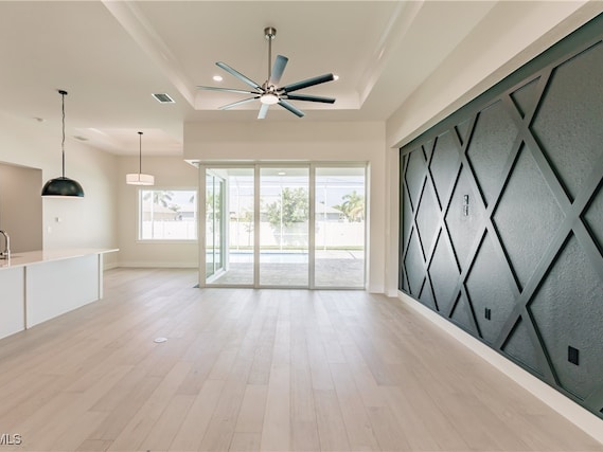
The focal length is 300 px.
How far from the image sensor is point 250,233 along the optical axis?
6087mm

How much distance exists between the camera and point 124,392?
2311 millimetres

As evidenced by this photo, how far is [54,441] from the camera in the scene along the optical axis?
178cm

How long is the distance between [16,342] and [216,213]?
12.3 ft

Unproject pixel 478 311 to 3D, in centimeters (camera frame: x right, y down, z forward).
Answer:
(180, 88, 317)

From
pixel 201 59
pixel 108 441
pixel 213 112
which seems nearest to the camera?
pixel 108 441

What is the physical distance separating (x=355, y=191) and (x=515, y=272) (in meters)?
3.59

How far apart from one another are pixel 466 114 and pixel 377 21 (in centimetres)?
139

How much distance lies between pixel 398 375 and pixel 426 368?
1.07ft

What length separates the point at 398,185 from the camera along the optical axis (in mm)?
5521

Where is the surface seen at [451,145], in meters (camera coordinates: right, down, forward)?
(1.80, -0.97, 3.71)

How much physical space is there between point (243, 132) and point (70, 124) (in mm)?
3265

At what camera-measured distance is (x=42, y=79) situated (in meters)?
3.70

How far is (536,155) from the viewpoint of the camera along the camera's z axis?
2443mm

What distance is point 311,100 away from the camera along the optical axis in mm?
3615

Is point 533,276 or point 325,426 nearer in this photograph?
point 325,426

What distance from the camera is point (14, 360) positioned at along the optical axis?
2.78m

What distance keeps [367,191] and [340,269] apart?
1657 millimetres

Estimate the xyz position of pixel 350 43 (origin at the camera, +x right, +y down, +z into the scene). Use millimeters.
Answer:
(563, -2140, 3550)

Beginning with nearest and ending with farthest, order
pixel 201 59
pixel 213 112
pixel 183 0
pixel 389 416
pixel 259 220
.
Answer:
1. pixel 389 416
2. pixel 183 0
3. pixel 201 59
4. pixel 213 112
5. pixel 259 220

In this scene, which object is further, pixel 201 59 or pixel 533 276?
pixel 201 59

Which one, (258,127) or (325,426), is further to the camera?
(258,127)

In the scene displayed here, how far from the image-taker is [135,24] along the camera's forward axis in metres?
2.91
